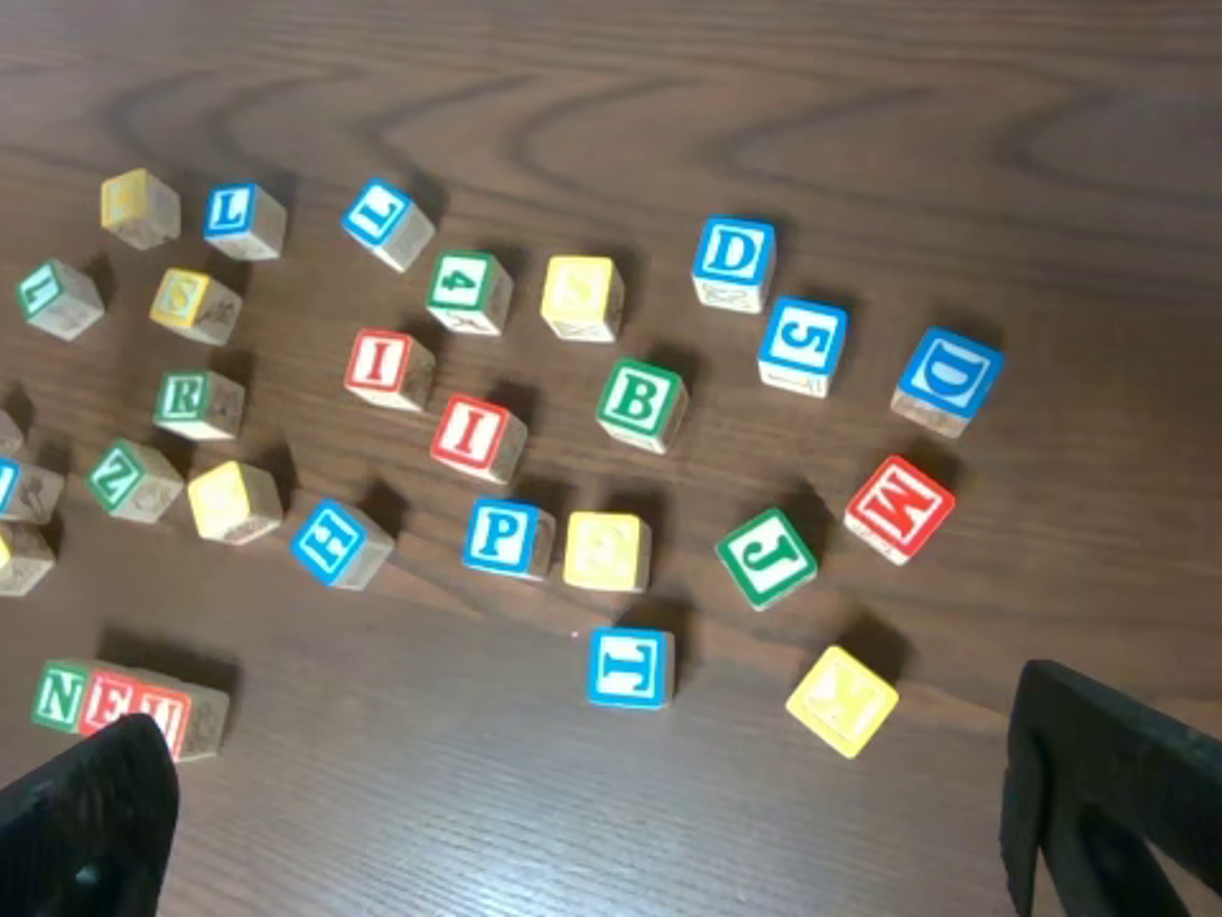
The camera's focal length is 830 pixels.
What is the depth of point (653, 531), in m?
0.371
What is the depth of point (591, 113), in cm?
43.2
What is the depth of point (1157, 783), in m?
0.070
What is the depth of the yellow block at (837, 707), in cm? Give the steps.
Physical size ~ 3.1 cm
Opposite edges: (817, 735), (867, 668)
Size in the image = sqrt((867 - 817)**2 + (735 - 668)**2) = 84 px
Depth = focal length * physical size / size in the image = 830 * 3.1 / 84 = 30.6 cm
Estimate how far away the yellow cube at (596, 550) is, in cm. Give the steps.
Physical size ~ 3.5 cm
Opposite edges: (565, 548), (649, 554)
Size in the image = sqrt((649 - 565)**2 + (554 - 548)**2) = 84 px
Depth = focal length * physical size / size in the image = 830 * 3.5 / 84 = 34.6 cm
